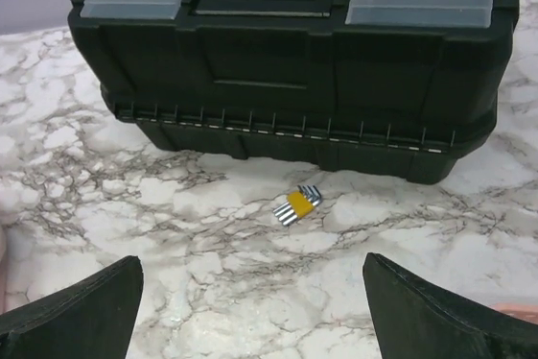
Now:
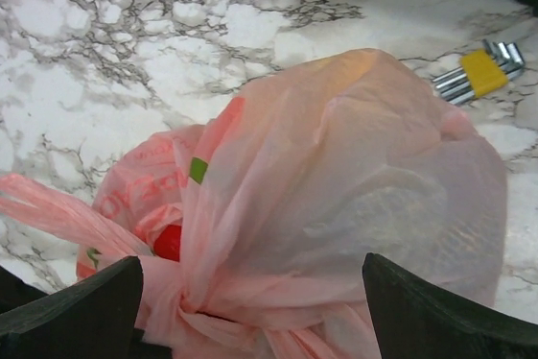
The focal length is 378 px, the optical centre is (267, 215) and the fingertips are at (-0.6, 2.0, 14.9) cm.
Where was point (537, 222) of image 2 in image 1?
[348, 288]
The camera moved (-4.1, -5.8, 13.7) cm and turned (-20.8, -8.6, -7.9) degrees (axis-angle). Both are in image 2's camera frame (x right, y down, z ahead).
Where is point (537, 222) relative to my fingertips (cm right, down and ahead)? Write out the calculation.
Match in image 1: (348, 288)
Lens distortion: small
Without the rotation = (348, 288) rotated by (20.8, 8.6, 7.9) degrees = (407, 165)
Parallax in x = 407 - 537 = -130 px
Pixels from centre = 407 - 267 = 140 px
Depth = (focal length * move right - pixels from centre * move ahead) / parallax = (378 * (-4.1) - 140 * 13.7) / (-130) = (-1549.8 - 1918) / (-130) = -3467.8 / (-130) = 26.7 cm
Right of the camera ≈ 19.4 cm
Down from the camera ≈ 0.5 cm
Offset = (right, down, depth) - fingertips = (19.4, 0.5, 26.7) - (-0.6, 2.0, 14.9) = (20.0, -1.5, 11.8) cm
Would closing now pinch that exact spot? no
